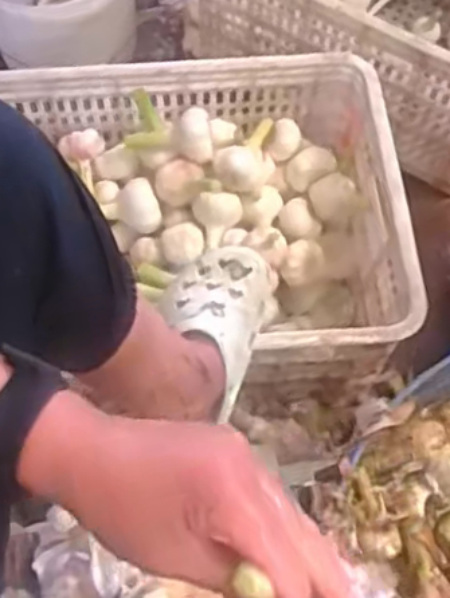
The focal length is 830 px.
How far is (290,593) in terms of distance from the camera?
367 millimetres

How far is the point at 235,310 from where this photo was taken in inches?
31.74

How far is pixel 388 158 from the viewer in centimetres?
96.2

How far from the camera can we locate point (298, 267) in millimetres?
1028

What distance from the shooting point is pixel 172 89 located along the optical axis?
0.995 meters

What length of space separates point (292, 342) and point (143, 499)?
507mm

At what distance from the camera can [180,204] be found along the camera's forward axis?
3.430ft

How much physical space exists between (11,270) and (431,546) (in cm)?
53.7

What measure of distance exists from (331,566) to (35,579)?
439mm

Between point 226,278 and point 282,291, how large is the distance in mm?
303

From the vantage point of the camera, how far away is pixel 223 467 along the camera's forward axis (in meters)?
0.361

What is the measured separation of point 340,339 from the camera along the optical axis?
85.2 centimetres

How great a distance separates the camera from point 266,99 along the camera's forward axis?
103.2cm

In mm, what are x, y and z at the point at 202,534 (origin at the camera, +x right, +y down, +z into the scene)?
(-10, 97, 367)

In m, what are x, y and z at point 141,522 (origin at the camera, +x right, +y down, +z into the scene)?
(-0.035, 0.092, 0.364)

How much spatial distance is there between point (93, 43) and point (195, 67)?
23.7 centimetres

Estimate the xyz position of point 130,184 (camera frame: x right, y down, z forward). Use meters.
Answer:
(-0.118, -0.145, 1.032)
